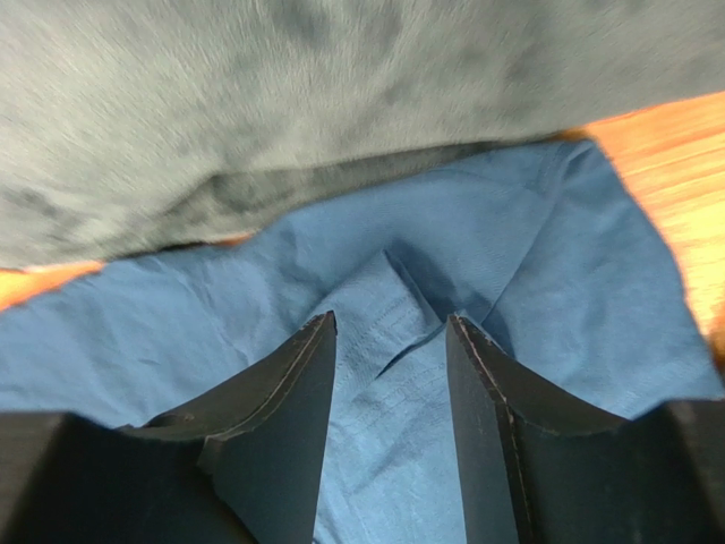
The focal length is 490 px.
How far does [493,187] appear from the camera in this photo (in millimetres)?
205

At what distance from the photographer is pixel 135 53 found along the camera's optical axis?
153mm

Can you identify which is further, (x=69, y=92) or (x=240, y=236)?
(x=240, y=236)

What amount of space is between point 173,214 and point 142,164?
94 mm

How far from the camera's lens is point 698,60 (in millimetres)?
142

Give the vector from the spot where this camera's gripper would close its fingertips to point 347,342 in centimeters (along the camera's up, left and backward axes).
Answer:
(-1.8, 1.5, -9.2)

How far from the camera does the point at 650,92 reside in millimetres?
158

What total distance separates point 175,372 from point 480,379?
0.903 feet

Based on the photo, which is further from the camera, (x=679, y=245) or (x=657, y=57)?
(x=679, y=245)

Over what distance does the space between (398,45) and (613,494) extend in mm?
146

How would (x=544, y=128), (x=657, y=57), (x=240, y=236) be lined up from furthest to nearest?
(x=240, y=236) → (x=544, y=128) → (x=657, y=57)

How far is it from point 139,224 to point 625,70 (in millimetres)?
241

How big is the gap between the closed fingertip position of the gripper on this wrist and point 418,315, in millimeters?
77

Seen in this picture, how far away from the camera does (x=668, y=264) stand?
191 millimetres

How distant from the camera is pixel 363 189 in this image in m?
0.233

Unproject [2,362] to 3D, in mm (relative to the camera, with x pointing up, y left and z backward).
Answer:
(-69, 275, -389)

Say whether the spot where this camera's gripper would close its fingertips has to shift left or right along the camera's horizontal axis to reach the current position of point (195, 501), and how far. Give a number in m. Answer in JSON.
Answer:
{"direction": "left", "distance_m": 0.027}

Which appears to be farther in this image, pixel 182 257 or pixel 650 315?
pixel 182 257

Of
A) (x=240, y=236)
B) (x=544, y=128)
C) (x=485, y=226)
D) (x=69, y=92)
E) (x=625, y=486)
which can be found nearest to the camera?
(x=625, y=486)

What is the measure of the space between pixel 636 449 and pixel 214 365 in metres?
0.297

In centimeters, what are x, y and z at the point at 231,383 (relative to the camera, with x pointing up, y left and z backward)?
(-2.1, 2.5, -9.6)

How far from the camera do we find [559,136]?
0.201 m

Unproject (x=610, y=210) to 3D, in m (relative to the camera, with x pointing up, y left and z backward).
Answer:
(0.026, -0.104, -0.198)

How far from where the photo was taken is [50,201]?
9.35 inches

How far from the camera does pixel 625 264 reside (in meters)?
0.197

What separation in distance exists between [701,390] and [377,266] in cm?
14.5

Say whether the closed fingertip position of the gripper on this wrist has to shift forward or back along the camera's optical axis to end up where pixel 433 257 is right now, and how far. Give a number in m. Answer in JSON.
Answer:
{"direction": "forward", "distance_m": 0.084}
